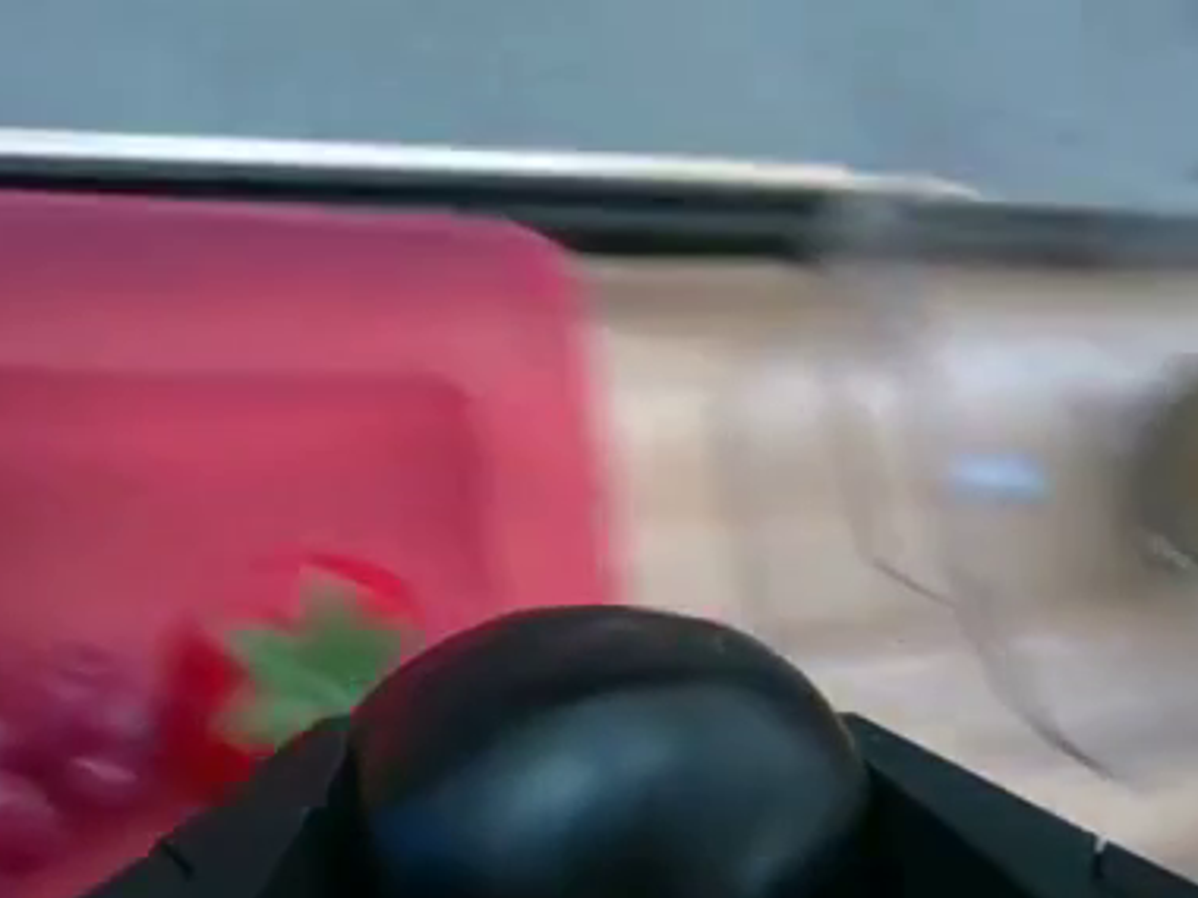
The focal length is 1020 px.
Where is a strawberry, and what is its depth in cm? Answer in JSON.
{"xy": [272, 666], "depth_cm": 22.1}
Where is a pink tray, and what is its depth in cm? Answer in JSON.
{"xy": [238, 382], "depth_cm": 29.7}
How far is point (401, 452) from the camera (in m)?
0.31
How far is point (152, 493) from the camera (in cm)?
28.3
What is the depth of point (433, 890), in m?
0.08
